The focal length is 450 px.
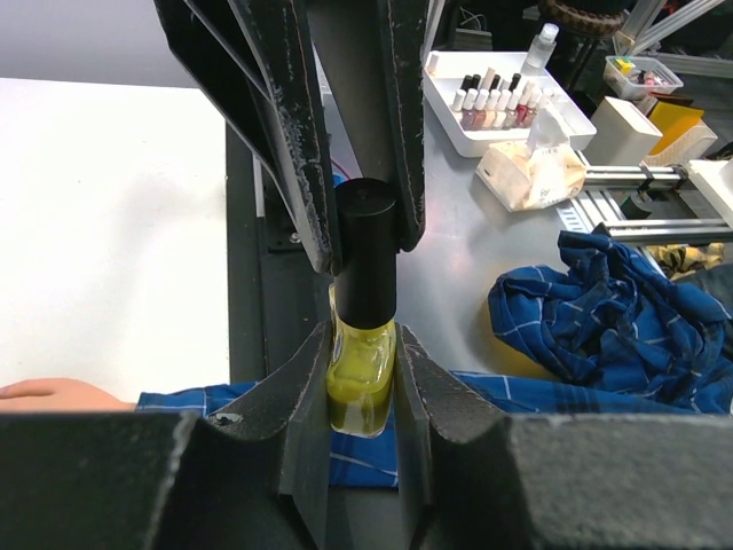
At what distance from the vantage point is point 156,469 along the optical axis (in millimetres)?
33

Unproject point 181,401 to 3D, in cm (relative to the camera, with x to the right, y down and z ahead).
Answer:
(-16.2, 10.3, 38.5)

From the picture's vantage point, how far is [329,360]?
0.12 m

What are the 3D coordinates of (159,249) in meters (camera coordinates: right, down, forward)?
(-0.249, -0.039, 0.531)

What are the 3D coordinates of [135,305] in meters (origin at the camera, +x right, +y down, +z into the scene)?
(-0.253, 0.025, 0.484)

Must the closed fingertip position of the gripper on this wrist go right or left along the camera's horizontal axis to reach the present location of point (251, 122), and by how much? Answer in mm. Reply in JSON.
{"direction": "left", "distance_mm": 28}

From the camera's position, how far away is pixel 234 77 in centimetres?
11.5

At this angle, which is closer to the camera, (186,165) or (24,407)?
(24,407)

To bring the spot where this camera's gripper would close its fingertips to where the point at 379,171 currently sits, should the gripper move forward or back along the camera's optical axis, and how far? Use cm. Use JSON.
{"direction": "back", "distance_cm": 4.8}

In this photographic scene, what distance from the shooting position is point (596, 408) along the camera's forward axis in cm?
43.5

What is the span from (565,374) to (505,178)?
0.32 meters

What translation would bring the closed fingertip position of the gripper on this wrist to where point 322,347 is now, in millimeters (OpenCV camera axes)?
(-11, 0, -29)

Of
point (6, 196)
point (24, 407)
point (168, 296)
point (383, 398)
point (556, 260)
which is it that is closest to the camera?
point (383, 398)

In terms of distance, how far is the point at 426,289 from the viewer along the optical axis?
1.871 feet

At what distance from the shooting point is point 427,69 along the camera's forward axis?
0.81 m

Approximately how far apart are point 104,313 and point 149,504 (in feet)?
1.68

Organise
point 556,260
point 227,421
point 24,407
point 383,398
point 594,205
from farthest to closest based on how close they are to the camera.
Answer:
1. point 594,205
2. point 556,260
3. point 24,407
4. point 383,398
5. point 227,421

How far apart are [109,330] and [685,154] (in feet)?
8.63

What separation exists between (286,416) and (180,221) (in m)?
0.54

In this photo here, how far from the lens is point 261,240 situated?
567mm

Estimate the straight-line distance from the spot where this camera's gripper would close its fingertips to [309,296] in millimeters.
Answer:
385

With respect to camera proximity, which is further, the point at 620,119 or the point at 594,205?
the point at 620,119

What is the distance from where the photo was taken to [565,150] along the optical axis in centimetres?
68.2

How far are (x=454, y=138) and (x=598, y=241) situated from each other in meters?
0.32

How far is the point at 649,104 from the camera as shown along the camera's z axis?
221.3cm

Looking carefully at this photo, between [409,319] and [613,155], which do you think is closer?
[409,319]

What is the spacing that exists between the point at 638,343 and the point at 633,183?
0.43 meters
